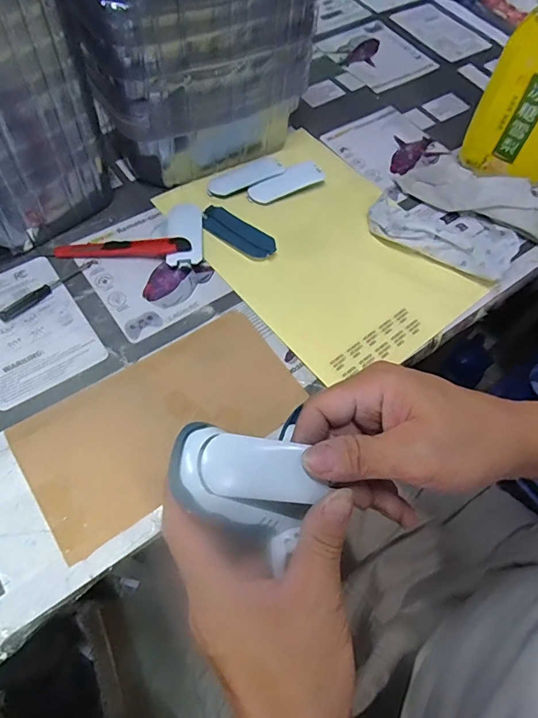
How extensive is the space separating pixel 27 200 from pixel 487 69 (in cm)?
62.6

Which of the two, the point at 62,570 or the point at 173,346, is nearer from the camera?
the point at 62,570

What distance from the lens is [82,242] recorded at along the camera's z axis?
0.432m

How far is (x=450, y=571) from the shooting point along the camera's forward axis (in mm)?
456

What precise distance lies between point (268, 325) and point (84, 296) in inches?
6.49

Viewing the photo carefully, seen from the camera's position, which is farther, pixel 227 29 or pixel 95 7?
pixel 227 29

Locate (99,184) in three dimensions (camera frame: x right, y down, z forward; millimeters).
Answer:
(-163, -167, 438)

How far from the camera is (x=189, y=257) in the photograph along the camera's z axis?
0.419m

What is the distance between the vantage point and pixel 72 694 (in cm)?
65.9

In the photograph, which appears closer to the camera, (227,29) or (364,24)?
(227,29)

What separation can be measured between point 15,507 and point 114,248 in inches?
9.17

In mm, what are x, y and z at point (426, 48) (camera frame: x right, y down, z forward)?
(220, -432, 637)

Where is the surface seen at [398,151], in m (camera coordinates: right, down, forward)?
(0.150, -0.242, 0.532)

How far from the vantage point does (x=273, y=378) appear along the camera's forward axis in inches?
14.81

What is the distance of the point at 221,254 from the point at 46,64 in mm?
193

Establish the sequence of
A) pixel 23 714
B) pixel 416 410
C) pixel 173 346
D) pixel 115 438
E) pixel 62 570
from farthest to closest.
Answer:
pixel 23 714
pixel 173 346
pixel 115 438
pixel 62 570
pixel 416 410

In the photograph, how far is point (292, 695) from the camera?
0.216 metres

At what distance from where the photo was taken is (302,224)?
18.19 inches

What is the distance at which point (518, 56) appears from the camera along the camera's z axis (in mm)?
414

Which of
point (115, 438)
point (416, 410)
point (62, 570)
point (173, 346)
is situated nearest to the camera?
point (416, 410)

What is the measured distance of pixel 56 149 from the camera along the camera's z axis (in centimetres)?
37.0

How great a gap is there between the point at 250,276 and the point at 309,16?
23.7 centimetres

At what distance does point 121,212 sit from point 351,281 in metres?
0.238
